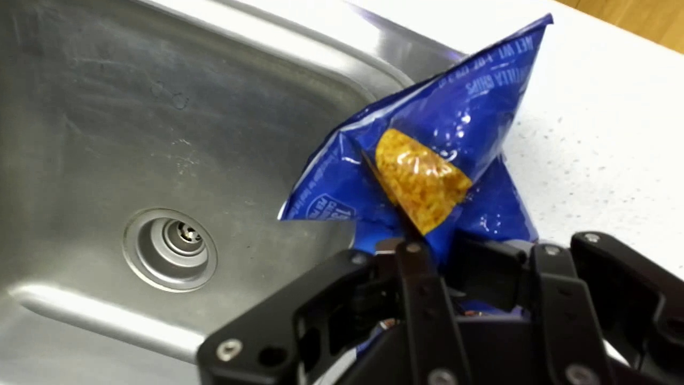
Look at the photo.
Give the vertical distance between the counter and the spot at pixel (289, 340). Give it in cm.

17.9 centimetres

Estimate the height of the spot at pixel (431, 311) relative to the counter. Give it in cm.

17.4 centimetres

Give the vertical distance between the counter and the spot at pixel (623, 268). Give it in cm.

14.7 centimetres

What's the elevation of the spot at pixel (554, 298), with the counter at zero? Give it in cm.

16.8 centimetres

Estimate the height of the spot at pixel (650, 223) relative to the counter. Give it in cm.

0.0 centimetres

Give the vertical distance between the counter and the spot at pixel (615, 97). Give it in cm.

0.0 centimetres

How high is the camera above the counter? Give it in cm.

24.3 centimetres

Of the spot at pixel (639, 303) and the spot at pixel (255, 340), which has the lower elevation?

The spot at pixel (639, 303)

